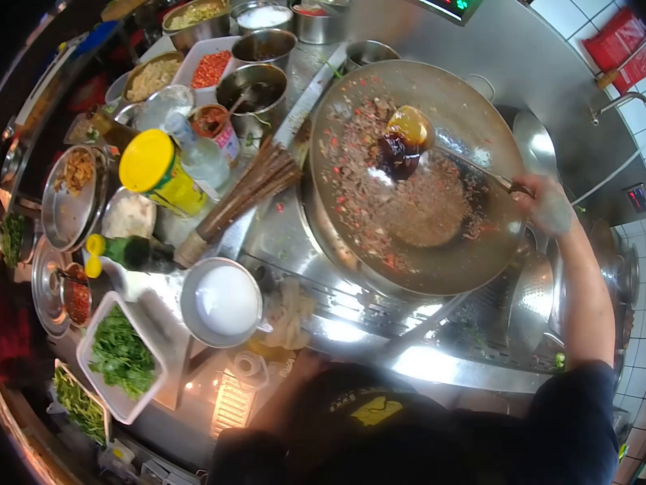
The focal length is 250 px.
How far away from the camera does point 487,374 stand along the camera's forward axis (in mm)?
462

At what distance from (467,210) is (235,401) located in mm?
1451

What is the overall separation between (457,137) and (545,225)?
38.1 centimetres

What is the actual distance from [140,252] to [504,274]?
0.863 meters

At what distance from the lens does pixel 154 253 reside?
374 mm

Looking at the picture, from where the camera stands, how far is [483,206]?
521 mm

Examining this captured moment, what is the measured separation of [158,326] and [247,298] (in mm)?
237

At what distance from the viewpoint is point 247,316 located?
1.404 feet

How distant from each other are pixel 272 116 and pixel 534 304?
2.930ft

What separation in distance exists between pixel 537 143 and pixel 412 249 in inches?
25.13

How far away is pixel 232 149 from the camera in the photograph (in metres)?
0.462

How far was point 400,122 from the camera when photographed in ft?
1.492

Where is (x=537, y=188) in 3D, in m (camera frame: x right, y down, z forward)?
(0.311, -0.085, 0.258)

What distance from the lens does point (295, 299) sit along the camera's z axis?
43.9 cm

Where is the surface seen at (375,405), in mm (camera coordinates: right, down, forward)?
(74, 240, 304)

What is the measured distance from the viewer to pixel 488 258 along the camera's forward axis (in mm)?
477

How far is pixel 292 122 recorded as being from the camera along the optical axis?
536mm

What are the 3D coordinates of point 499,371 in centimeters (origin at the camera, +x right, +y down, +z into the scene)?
(45.1, 33.3, 46.1)
